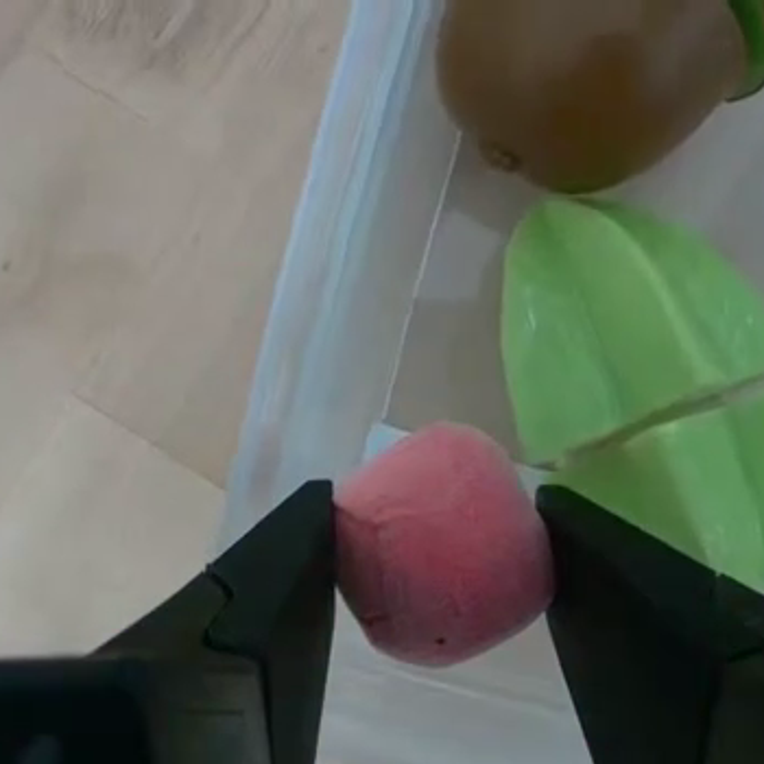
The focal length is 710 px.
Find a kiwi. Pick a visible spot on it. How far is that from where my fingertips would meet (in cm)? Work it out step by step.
Where the fingertips would meet: at (448, 523), depth ≈ 11.0 cm
Kiwi: at (583, 86), depth ≈ 10.7 cm
Ahead = object depth - fingertip depth = 10.7 - 11.0 = -0.3 cm
Right of the fingertips ≈ 2.0 cm
Down from the fingertips ≈ -6.7 cm
Distance = √(ahead² + right² + down²) = √((-0.3)² + 2.0² + (-6.7)²) = 7.0 cm
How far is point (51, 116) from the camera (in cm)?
14.6
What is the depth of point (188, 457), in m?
0.151
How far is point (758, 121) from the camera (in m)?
0.151
